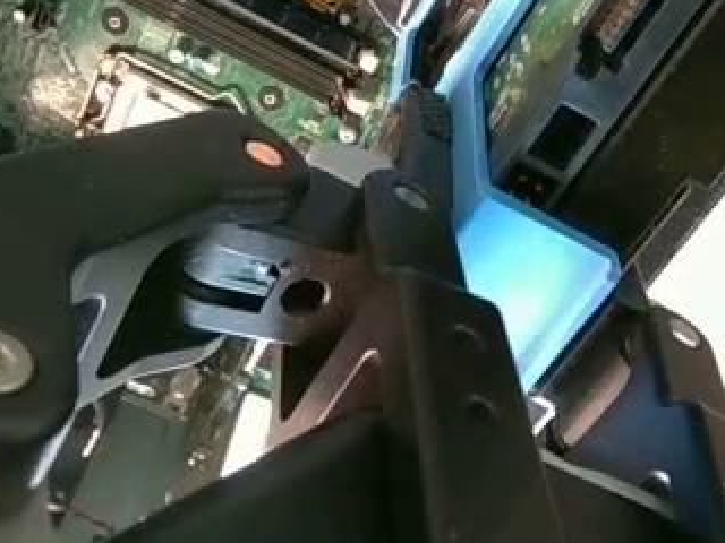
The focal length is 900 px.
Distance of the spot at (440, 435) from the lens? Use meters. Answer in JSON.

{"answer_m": 0.076}

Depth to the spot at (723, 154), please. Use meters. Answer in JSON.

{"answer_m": 0.117}

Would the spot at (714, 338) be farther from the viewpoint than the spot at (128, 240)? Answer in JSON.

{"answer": true}

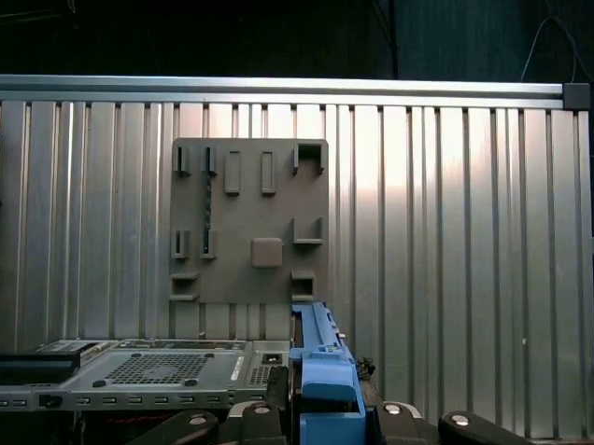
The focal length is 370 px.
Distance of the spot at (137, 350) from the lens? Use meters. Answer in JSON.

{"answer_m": 0.426}

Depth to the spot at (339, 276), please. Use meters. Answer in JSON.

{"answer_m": 0.493}

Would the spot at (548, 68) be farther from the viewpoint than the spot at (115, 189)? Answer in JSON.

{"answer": true}

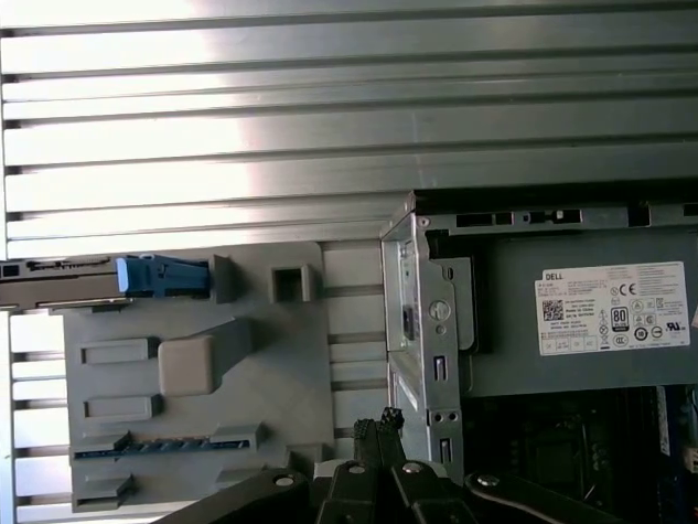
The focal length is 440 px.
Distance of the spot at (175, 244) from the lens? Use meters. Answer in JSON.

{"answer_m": 0.370}

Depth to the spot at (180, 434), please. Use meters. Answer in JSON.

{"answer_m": 0.357}

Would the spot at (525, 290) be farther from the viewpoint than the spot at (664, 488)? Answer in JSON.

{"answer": false}

